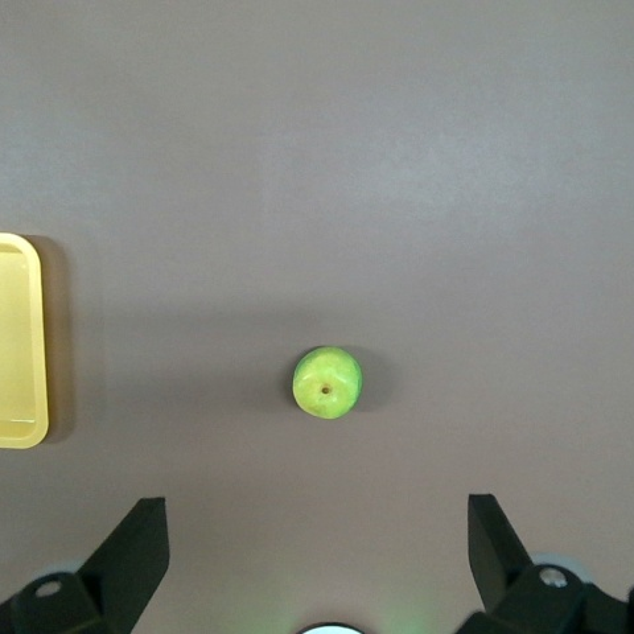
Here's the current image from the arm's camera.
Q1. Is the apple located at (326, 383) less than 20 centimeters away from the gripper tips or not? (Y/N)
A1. N

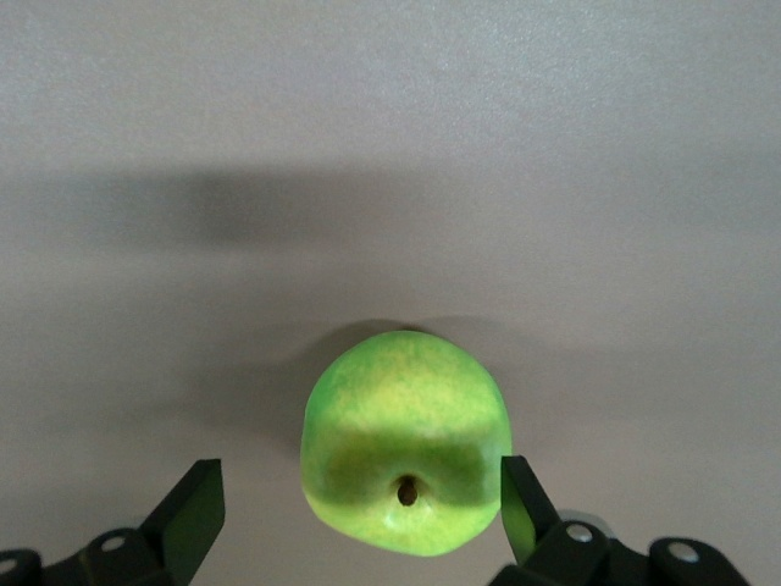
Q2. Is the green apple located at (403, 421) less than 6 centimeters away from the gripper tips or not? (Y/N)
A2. Y

